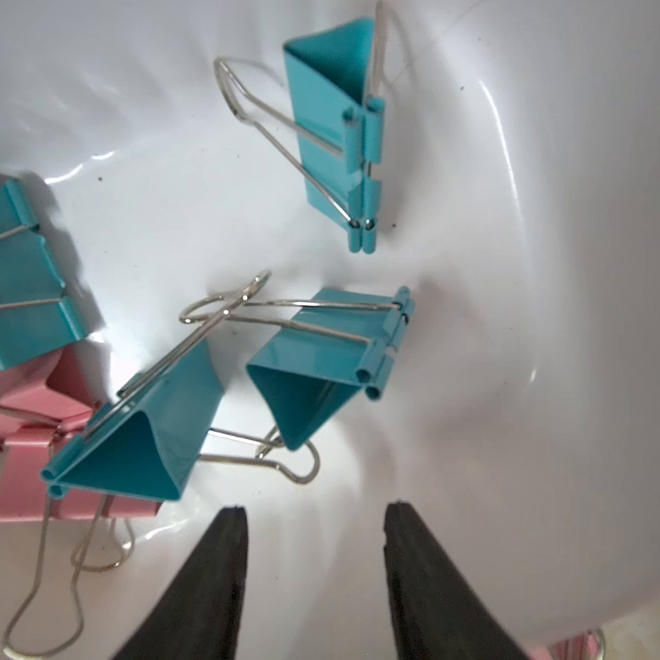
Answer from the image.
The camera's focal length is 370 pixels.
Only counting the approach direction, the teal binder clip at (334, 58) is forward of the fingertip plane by 34 mm.
